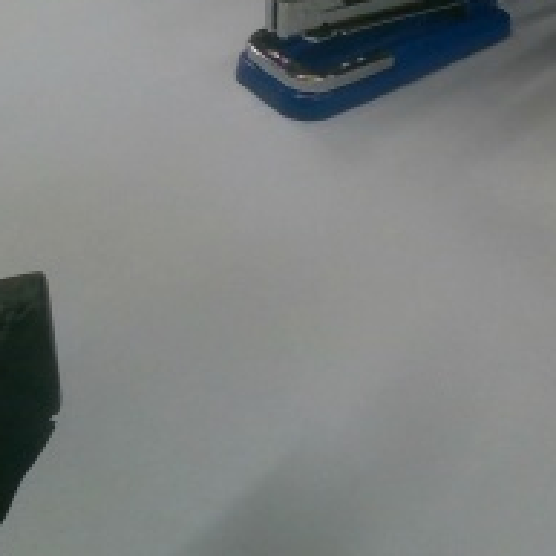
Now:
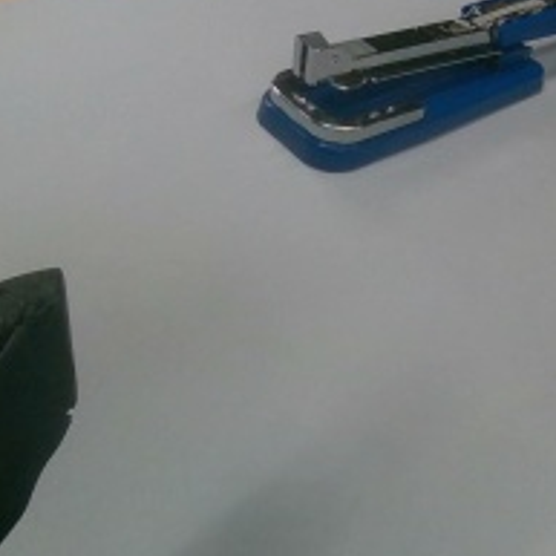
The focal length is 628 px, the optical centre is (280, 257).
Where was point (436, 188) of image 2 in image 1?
[407, 131]
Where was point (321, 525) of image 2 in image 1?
[303, 424]
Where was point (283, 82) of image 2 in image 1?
[258, 40]
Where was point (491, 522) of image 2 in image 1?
[457, 414]
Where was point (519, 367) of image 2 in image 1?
[485, 283]
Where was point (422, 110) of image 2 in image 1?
[391, 59]
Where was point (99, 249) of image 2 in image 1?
[91, 200]
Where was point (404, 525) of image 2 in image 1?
[378, 420]
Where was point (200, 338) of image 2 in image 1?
[188, 272]
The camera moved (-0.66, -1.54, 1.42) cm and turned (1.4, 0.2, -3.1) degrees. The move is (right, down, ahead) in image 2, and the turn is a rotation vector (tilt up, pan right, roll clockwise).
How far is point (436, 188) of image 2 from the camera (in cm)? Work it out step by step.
Same point in image 1: (407, 131)
Lens distortion: small
Corrected for the turn = (407, 131) rotated by (-1.4, -0.2, 3.1) degrees = (410, 154)
Shift in y = 154 - 188 = -34 px
Pixels from centre = 154 - 257 = -103 px
Depth = (focal length * move down - pixels from centre * move ahead) / shift = (628 * (-1.54) - (-103) * 1.42) / (-34) = (-967.12 - (-146.26)) / (-34) = -820.86 / (-34) = 24.1 cm
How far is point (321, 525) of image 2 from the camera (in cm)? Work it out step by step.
Same point in image 1: (303, 424)
Lens distortion: small
Corrected for the turn = (303, 424) rotated by (-1.4, -0.2, 3.1) degrees = (291, 441)
Shift in y = 441 - 525 = -84 px
Pixels from centre = 441 - 257 = 184 px
Depth = (focal length * move down - pixels from centre * move ahead) / shift = (628 * (-1.54) - 184 * 1.42) / (-84) = (-967.12 - 261.28) / (-84) = -1228.4 / (-84) = 14.6 cm
